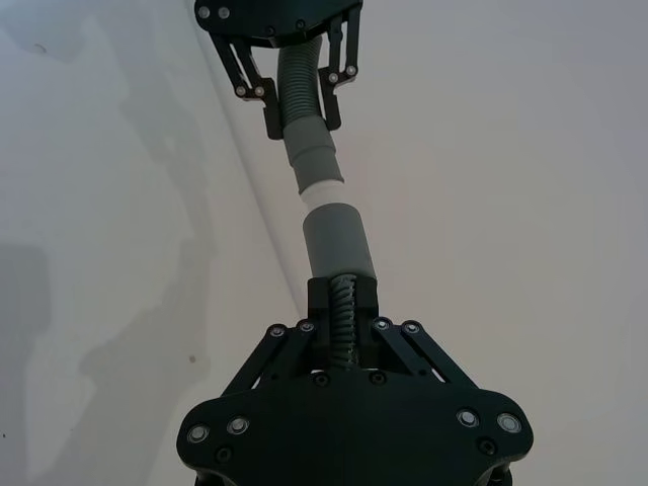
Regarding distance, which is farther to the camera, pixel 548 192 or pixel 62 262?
pixel 548 192

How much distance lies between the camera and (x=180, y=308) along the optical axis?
0.271 metres

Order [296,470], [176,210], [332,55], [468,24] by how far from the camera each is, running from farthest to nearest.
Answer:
[468,24] → [176,210] → [332,55] → [296,470]

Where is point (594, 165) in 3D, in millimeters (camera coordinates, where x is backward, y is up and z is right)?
(-416, 82, 284)

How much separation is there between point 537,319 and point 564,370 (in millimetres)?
49

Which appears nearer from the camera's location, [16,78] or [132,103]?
[16,78]

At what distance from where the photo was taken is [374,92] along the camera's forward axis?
46.9cm

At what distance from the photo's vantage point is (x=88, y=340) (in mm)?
214

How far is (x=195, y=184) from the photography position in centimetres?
33.4

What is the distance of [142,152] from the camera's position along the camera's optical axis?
0.980 feet

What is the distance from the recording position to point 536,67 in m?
0.440

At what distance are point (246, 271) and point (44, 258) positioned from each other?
15.5 cm

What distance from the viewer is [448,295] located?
40.1cm

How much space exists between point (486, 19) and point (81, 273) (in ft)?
1.577

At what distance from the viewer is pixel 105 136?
0.912ft

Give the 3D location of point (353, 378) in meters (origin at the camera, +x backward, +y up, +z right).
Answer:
(-0.116, -0.040, 0.008)

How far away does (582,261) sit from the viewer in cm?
38.1

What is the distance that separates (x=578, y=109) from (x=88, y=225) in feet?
1.579

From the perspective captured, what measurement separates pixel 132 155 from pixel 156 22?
0.578ft

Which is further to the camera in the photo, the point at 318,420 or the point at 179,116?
the point at 179,116

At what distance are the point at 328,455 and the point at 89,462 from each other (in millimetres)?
160

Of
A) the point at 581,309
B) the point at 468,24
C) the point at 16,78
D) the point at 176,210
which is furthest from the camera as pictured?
the point at 468,24

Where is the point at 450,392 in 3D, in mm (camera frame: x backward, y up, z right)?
(-112, -42, 35)
